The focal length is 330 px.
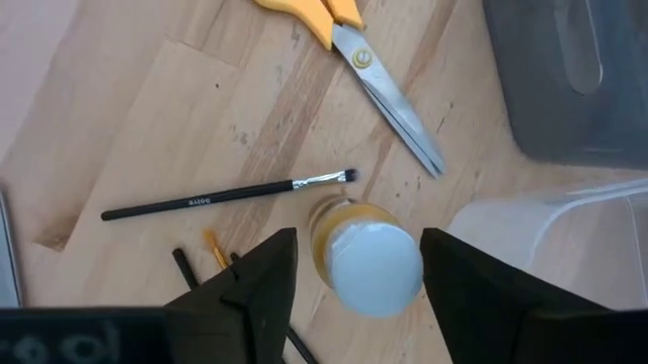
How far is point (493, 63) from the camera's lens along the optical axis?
19.4 centimetres

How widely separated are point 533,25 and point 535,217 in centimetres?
10.0

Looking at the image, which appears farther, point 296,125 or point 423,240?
point 296,125

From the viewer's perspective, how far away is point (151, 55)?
0.177 meters

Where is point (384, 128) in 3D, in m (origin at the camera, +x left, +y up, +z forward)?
(-0.035, 0.032, 0.189)

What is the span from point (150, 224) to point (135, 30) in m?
0.107

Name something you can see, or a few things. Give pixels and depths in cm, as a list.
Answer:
- dark brush [219,200]: 17.9 cm
- white-capped paint bottle [367,260]: 8.8 cm

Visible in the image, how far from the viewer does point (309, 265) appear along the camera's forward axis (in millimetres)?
187

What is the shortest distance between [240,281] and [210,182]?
0.407 feet

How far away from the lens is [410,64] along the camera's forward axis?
19.0 centimetres

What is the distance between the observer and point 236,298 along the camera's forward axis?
0.061 meters

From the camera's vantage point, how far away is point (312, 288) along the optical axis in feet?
0.613

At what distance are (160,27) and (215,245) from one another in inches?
4.85

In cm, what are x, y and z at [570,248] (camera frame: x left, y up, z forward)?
(-15.3, -4.0, 20.0)

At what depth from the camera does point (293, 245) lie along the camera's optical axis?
0.094 meters

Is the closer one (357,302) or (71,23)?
(357,302)

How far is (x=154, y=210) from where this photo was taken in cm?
17.7
